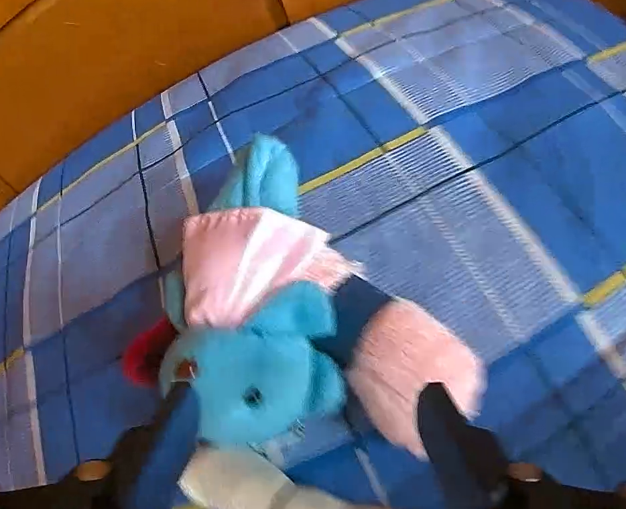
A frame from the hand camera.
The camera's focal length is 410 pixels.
range the plaid bedspread at x=549, y=184 to the blue plush toy at x=263, y=379: 0.20 m
range the spot at x=454, y=499 to the spot at x=549, y=29: 0.40 m
range the spot at x=311, y=373 to the spot at x=180, y=420: 0.08 m
range the spot at x=301, y=323 to the spot at x=412, y=151: 0.15 m
which nearer the plaid bedspread at x=549, y=184 or the blue plush toy at x=263, y=379: the blue plush toy
depth of the spot at x=412, y=151: 0.27 m
the spot at x=454, y=499 distance from lens: 0.08 m
